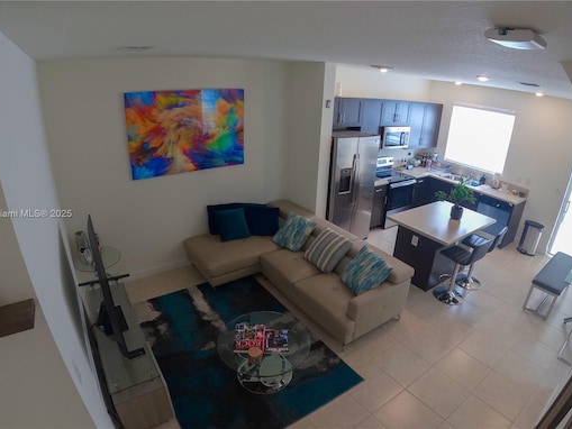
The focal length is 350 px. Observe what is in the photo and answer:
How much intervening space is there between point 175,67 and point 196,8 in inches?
135

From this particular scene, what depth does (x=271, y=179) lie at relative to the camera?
17.7 feet

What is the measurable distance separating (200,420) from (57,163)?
116 inches

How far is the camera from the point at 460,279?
4.95m

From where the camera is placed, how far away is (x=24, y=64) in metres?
2.30

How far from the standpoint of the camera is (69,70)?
3.55 m

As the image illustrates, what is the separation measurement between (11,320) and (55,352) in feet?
0.83

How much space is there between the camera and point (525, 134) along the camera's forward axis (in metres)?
5.79

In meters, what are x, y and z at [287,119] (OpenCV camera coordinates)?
(0.02, -1.42, 5.23)

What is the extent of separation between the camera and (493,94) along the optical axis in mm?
6093

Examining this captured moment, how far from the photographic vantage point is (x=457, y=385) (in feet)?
10.8

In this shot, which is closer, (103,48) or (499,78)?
(103,48)

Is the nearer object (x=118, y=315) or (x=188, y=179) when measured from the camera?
(x=118, y=315)

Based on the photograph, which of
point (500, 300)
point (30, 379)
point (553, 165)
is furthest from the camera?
point (553, 165)

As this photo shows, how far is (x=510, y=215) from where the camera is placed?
19.0ft

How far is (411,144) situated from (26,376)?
668cm

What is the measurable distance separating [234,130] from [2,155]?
361cm

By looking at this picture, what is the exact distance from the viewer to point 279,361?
9.87ft

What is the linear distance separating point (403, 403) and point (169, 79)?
4.20 metres

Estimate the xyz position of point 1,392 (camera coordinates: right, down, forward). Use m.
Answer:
(-1.15, 0.72, 1.43)

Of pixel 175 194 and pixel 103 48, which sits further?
pixel 175 194

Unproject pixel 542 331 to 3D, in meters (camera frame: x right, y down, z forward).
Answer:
(3.00, 1.38, 4.09)

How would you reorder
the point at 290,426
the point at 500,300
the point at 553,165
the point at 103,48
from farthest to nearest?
the point at 553,165
the point at 500,300
the point at 290,426
the point at 103,48
